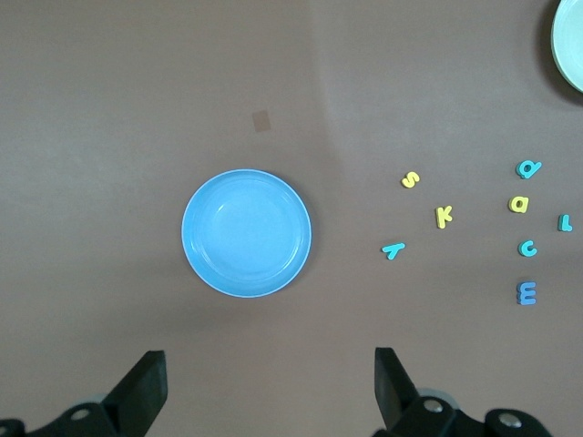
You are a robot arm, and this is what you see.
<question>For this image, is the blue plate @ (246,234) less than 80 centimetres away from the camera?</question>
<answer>yes</answer>
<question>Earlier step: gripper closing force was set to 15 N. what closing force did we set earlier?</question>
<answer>15 N</answer>
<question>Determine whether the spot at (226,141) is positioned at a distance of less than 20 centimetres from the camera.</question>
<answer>no</answer>
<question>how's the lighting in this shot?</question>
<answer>Soft and fairly even, with mild shadows and a slightly dim look.</answer>
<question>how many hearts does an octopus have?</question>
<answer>An octopus has three hearts.</answer>
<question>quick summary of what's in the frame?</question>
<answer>A blue plate and scattered yellow and blue letters on a grey-brown surface, with part of a pale round item top right and black gripper fingers at the bottom.</answer>
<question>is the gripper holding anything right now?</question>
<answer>No, it's empty</answer>
